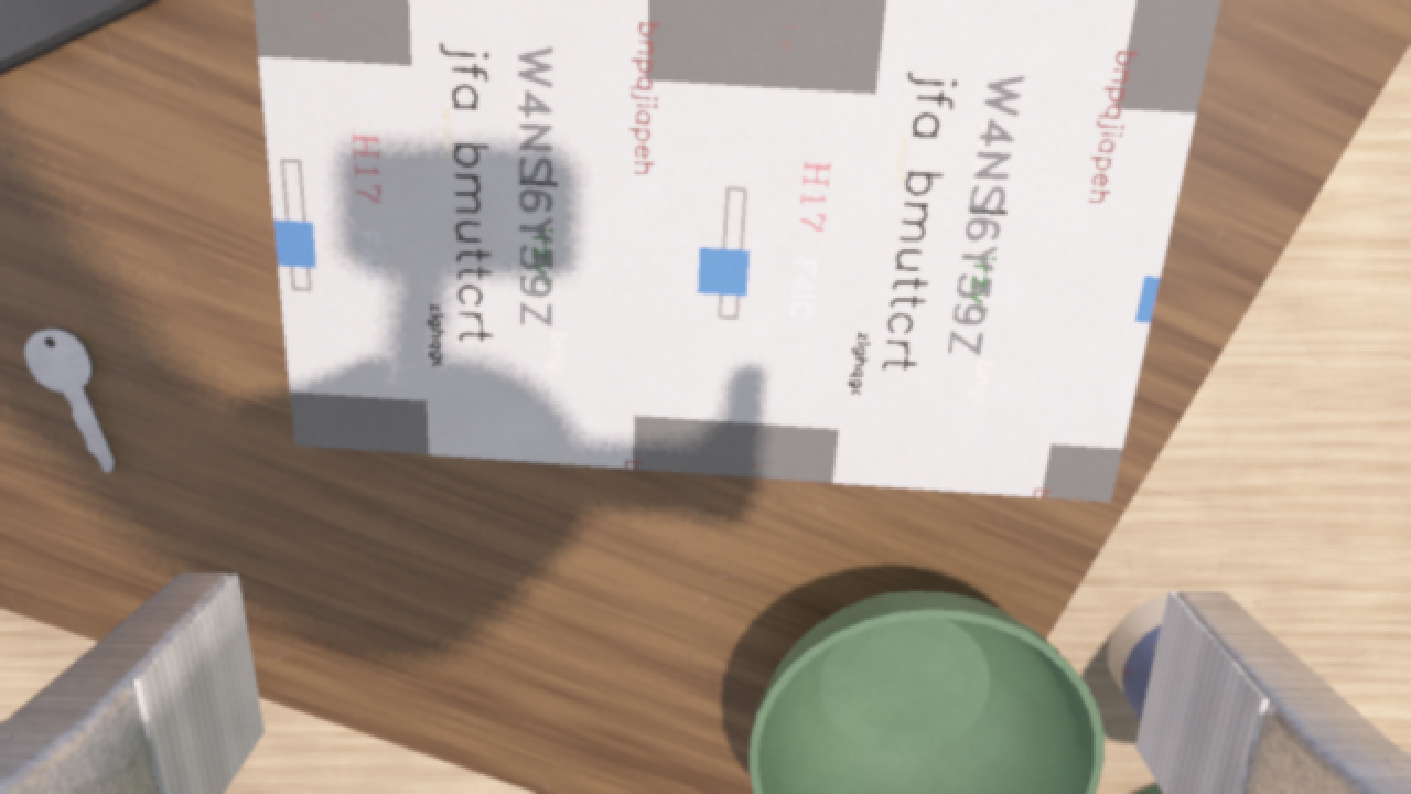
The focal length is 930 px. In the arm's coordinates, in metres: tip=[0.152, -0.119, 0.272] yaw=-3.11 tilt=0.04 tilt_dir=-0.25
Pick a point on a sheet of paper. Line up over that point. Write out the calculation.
Sheet of paper: pixel (730, 230)
Where the gripper would land: (731, 280)
Gap right in the picture ~ 0.000 m
Gap up in the picture ~ 0.017 m
Picture right, in the arm's axes = (cos(yaw), sin(yaw)) = (cos(-3.11), sin(-3.11)) = (-1.000, -0.032)
Picture up, in the arm's axes = (-sin(yaw), cos(yaw)) = (0.032, -1.000)
Move = gap right * picture right + gap up * picture up = 0.000 * (-1.000, -0.032) + 0.017 * (0.032, -1.000) = (0.001, -0.017) m
New position = tip + move = (0.152, -0.119) + (0.001, -0.017) = (0.153, -0.136) m
Distance to move = sqrt(0.001**2 + (-0.017)**2) = 0.017 m
Lined up before the move (within 0.02 m)? 0.017 < 0.02, so yes
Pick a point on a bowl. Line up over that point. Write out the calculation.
Bowl: pixel (924, 706)
Where the gripper would land: (731, 280)
Gap right in the picture ~ 0.080 m
Gap up in the picture ~ -0.166 m
Picture right, in the arm's axes = (cos(yaw), sin(yaw)) = (cos(-3.11), sin(-3.11)) = (-1.000, -0.032)
Picture up, in the arm's axes = (-sin(yaw), cos(yaw)) = (0.032, -1.000)
Move = gap right * picture right + gap up * picture up = 0.080 * (-1.000, -0.032) + (-0.166) * (0.032, -1.000) = (-0.085, 0.163) m
New position = tip + move = (0.152, -0.119) + (-0.085, 0.163) = (0.067, 0.044) m
Distance to move = sqrt((-0.085)**2 + 0.163**2) = 0.184 m
Lined up before the move (within 0.02 m)? 0.184 >= 0.02, so no
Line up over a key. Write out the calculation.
Key: pixel (71, 380)
Where the gripper would land: (731, 280)
Gap right in the picture ~ -0.235 m
Gap up in the picture ~ -0.042 m
Picture right, in the arm's axes = (cos(yaw), sin(yaw)) = (cos(-3.11), sin(-3.11)) = (-1.000, -0.032)
Picture up, in the arm's axes = (-sin(yaw), cos(yaw)) = (0.032, -1.000)
Move = gap right * picture right + gap up * picture up = -0.235 * (-1.000, -0.032) + (-0.042) * (0.032, -1.000) = (0.234, 0.050) m
New position = tip + move = (0.152, -0.119) + (0.234, 0.050) = (0.386, -0.069) m
Distance to move = sqrt(0.234**2 + 0.050**2) = 0.239 m
Lined up before the move (within 0.02 m)? 0.239 >= 0.02, so no
